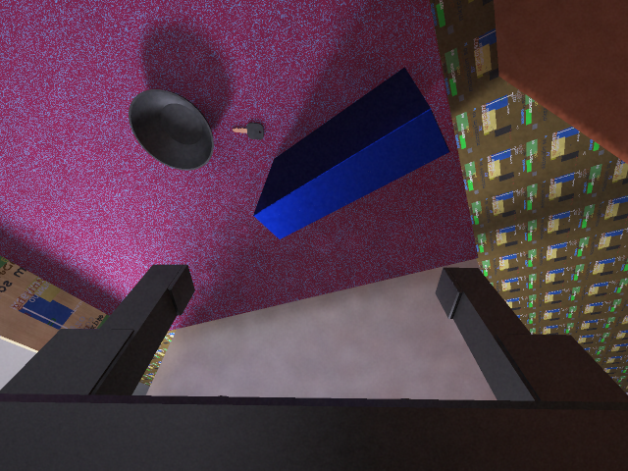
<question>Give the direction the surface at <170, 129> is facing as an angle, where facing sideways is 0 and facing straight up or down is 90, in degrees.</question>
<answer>~88 deg.</answer>
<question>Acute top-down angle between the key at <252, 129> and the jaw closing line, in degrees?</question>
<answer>~3 deg.</answer>
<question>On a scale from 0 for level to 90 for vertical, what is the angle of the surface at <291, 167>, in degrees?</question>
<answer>~90 deg.</answer>
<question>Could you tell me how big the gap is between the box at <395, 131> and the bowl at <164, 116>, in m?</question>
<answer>~0.09 metres.</answer>
